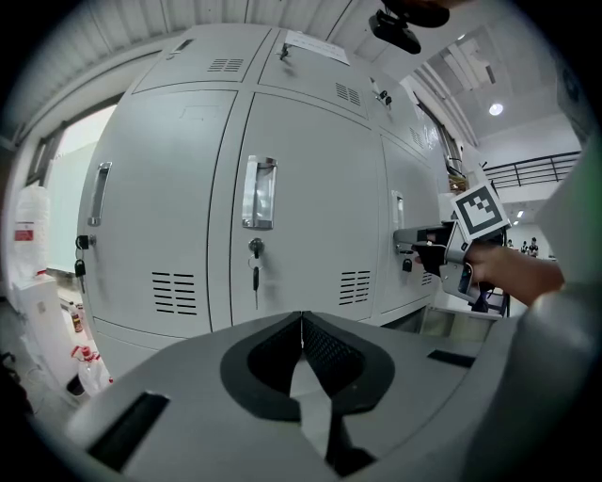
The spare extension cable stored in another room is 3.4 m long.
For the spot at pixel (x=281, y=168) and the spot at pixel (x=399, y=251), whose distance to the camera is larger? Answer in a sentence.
The more distant is the spot at pixel (x=399, y=251).

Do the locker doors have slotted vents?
Yes, they do.

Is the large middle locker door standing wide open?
No, the large middle locker door is shut.

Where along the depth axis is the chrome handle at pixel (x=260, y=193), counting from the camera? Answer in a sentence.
The chrome handle at pixel (x=260, y=193) sits about 19.0 centimeters away.

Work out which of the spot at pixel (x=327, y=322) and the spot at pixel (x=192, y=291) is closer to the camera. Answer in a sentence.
The spot at pixel (x=327, y=322) is closest.

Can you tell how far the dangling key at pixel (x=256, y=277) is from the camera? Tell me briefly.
15.7 centimeters or so.

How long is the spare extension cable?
3.4 m

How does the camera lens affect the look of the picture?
The wide fisheye lens makes straight edges look curved and leaves the corners dark.

